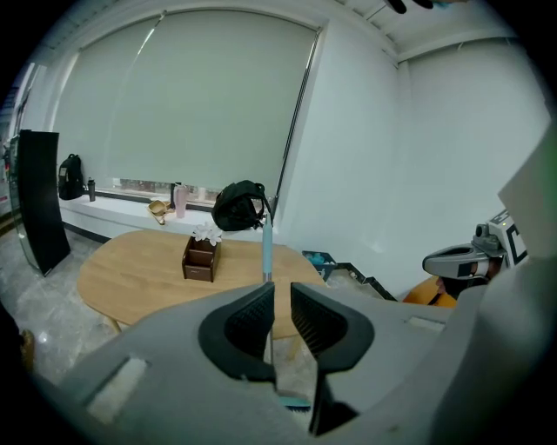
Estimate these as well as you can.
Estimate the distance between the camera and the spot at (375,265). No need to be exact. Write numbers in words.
One hundred seventeen centimetres
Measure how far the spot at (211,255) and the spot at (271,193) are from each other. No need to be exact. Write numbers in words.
Eighty-five centimetres
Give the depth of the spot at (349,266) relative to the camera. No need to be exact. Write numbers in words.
One hundred thirty-eight centimetres
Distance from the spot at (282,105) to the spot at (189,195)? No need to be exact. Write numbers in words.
One hundred eighteen centimetres
